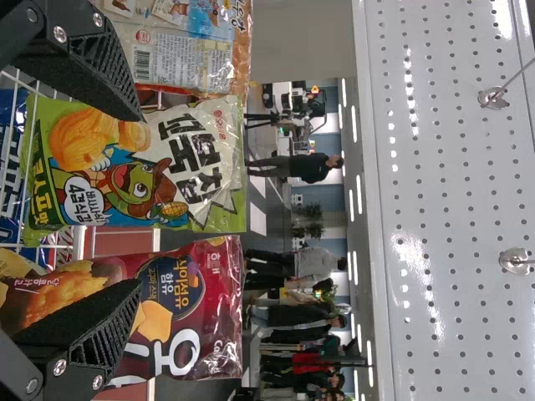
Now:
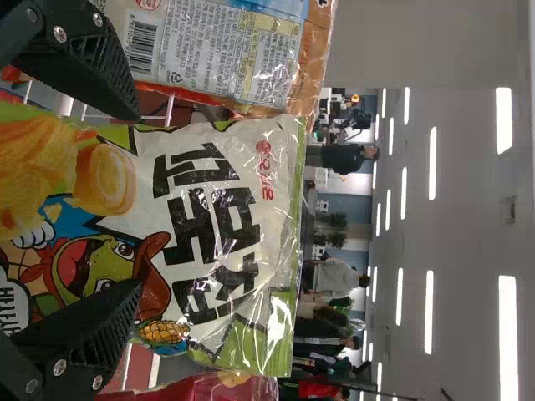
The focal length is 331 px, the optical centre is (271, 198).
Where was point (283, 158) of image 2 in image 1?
[229, 118]
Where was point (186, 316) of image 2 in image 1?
[186, 199]
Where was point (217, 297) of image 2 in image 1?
[201, 189]
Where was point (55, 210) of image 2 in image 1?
[110, 151]
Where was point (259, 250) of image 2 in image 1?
[221, 165]
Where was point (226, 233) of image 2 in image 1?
[201, 156]
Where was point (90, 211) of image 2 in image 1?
[128, 150]
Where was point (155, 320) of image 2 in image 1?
[169, 202]
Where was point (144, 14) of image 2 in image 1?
[141, 46]
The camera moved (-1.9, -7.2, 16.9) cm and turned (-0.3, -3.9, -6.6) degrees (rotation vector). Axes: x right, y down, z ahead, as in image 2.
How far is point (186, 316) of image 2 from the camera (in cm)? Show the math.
Same point in image 1: (186, 199)
Lens distortion: small
Without the rotation = (186, 199) rotated by (0.3, 3.9, 6.6) degrees = (210, 189)
Shift in y = 189 − 316 = -127 px
Pixels from centre = 189 − 198 = -9 px
Depth = (focal length × move down − pixels from centre × move ahead) ÷ shift = (331 × (-7.2) − (-9) × 16.9) ÷ (-127) = (-2383.2 − (-152.1)) ÷ (-127) = -2231.1 ÷ (-127) = 17.6 cm
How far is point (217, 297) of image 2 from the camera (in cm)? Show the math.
Same point in image 1: (201, 189)
Lens distortion: small
Without the rotation = (201, 189) rotated by (0.3, 3.9, 6.6) degrees = (226, 181)
Shift in y = 181 − 297 = -116 px
Pixels from centre = 181 − 198 = -17 px
Depth = (focal length × move down − pixels from centre × move ahead) ÷ shift = (331 × (-7.2) − (-17) × 16.9) ÷ (-116) = (-2383.2 − (-287.3)) ÷ (-116) = -2095.9 ÷ (-116) = 18.1 cm
